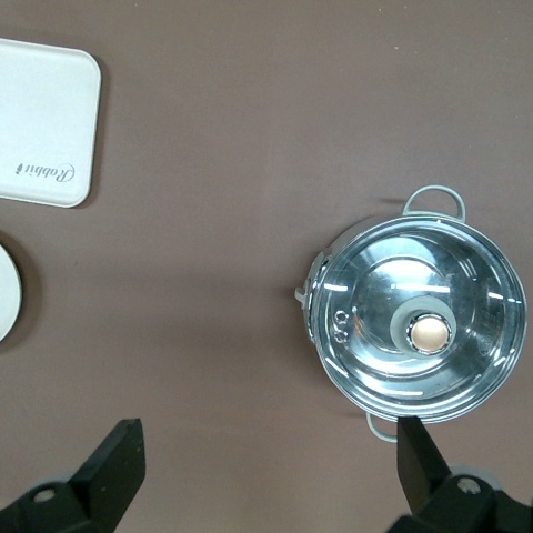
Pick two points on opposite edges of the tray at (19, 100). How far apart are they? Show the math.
Physical size ≈ 22.0 cm
Edges: (2, 197), (25, 43)
Size in the image = √((25 − 2)² + (197 − 43)²) = 156 px
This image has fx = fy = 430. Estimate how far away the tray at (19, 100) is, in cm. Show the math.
Distance = focal length × physical size ÷ size in the image = 430 × 22.0 ÷ 156 = 60.6 cm
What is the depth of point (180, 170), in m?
0.61
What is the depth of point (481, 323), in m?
0.55
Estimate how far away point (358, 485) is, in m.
0.65
